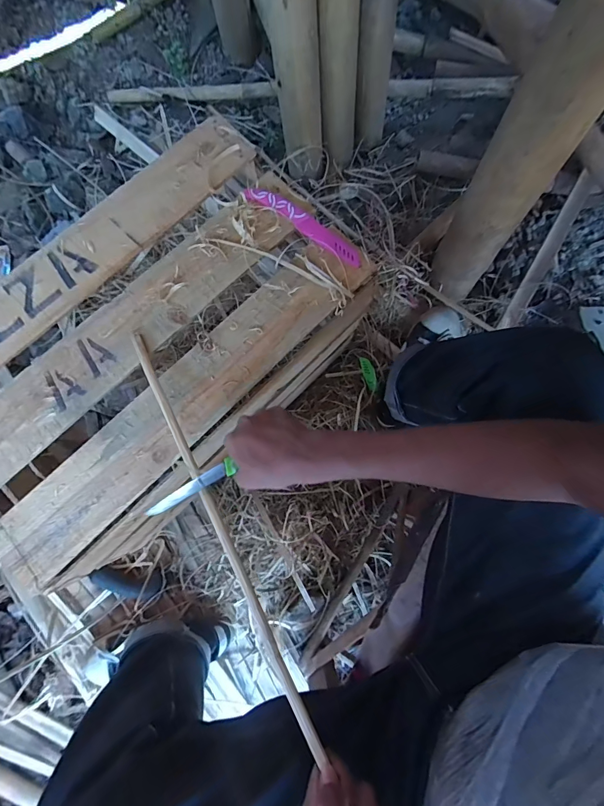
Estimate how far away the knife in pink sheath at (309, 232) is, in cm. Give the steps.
Edge pixels: (244, 190), (361, 263)
Real size ~ 19.3 cm
Size in the image = sqrt((361 - 244)**2 + (263 - 190)**2) = 138 px
Focal length ~ 390 px
Distance = focal length * real size / size in the image = 390 * 19.3 / 138 = 54.5 cm
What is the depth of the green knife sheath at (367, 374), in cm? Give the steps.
Edge pixels: (364, 357), (373, 392)
Real size ~ 8.0 cm
Size in the image = sqrt((373 - 364)**2 + (392 - 357)**2) = 36 px
Distance = focal length * real size / size in the image = 390 * 8.0 / 36 = 86.7 cm
